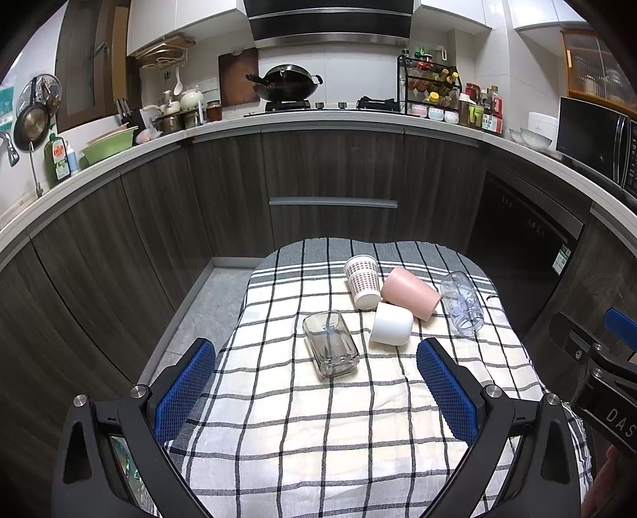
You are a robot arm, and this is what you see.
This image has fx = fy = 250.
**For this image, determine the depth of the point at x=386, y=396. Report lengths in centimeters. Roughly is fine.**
Approx. 32 cm

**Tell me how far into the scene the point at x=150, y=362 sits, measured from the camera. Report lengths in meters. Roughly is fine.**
Approx. 0.78 m

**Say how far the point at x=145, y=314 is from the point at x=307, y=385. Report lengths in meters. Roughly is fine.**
Approx. 0.78 m

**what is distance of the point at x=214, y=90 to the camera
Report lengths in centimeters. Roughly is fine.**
Approx. 119 cm

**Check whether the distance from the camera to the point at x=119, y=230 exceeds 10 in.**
Yes

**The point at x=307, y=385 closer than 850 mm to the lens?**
Yes

